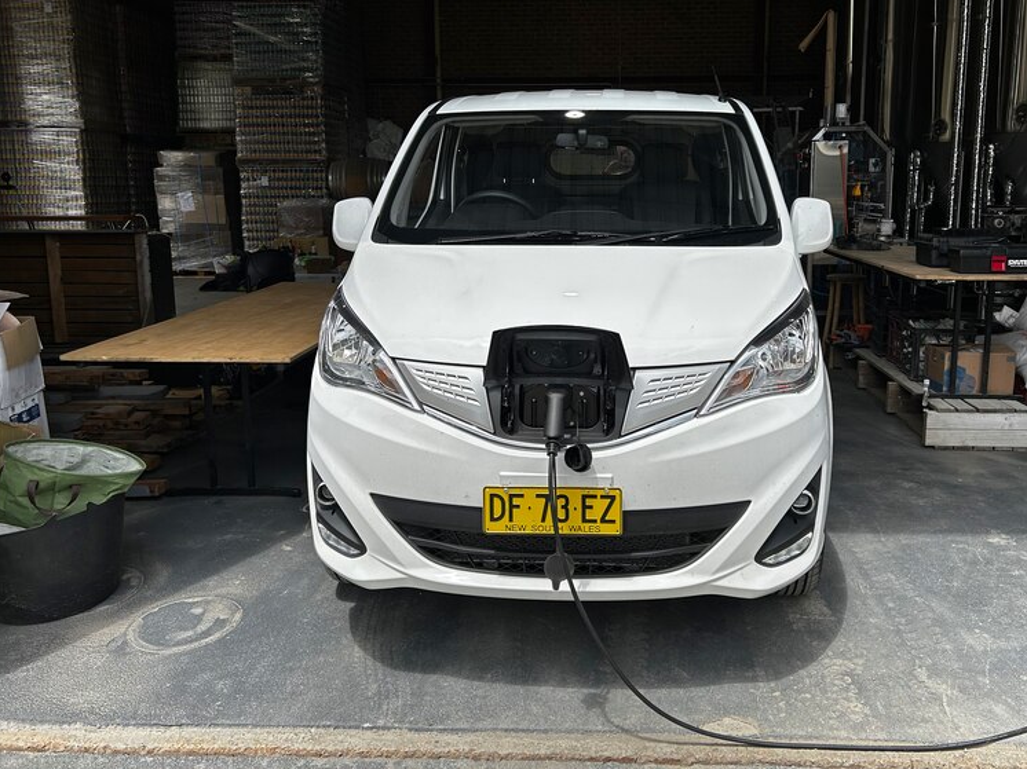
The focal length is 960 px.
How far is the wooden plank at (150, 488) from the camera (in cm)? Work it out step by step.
Edges: (128, 490), (168, 489)
Physical span ≈ 18.4 cm
Span in the image = √((168 − 128)² + (490 − 489)²) = 40 px
Depth = focal length × physical span ÷ span in the image = 960 × 18.4 ÷ 40 = 441.6 cm
